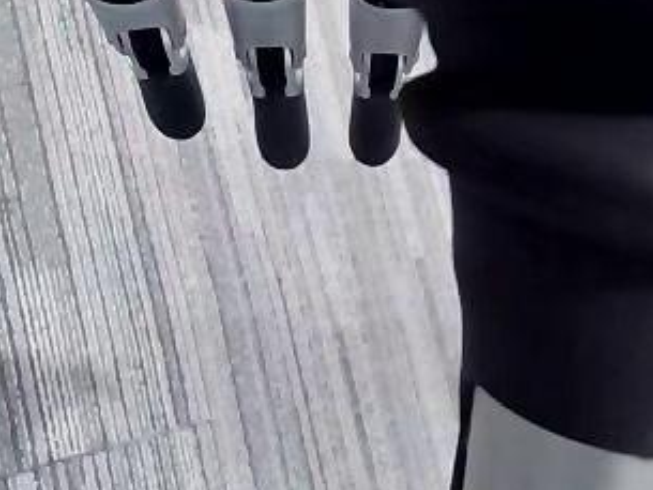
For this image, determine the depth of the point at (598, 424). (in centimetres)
6.8
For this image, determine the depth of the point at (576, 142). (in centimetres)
5.8
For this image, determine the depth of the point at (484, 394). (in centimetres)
7.7
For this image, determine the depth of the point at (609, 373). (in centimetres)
6.5
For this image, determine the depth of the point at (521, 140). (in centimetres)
6.0
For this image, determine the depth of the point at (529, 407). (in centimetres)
7.2
